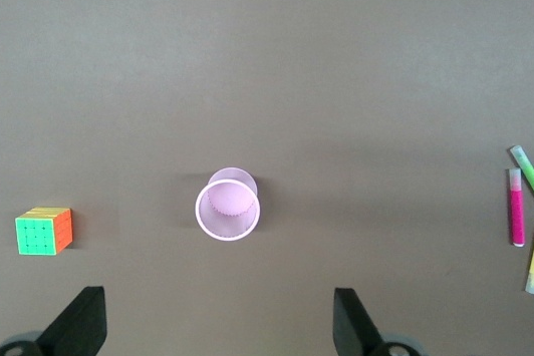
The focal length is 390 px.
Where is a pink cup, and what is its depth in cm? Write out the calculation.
Location: (227, 206)
Edges: (227, 167), (227, 240)
Span in the image = 240 − 167 = 73 px
Real span ≈ 11.8 cm
Depth = focal length × real span / span in the image = 390 × 11.8 / 73 = 63.0 cm
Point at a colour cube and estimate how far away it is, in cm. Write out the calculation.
Location: (44, 229)
Edges: (44, 208), (44, 254)
Span in the image = 254 − 208 = 46 px
Real span ≈ 7.7 cm
Depth = focal length × real span / span in the image = 390 × 7.7 / 46 = 65.3 cm
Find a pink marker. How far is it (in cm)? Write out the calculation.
Location: (515, 171)
Edges: (515, 167), (518, 246)
Span in the image = √((518 − 515)² + (246 − 167)²) = 79 px
Real span ≈ 13.0 cm
Depth = focal length × real span / span in the image = 390 × 13.0 / 79 = 64.2 cm
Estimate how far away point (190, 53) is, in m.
0.606
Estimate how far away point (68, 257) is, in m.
0.676
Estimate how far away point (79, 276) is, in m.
0.682
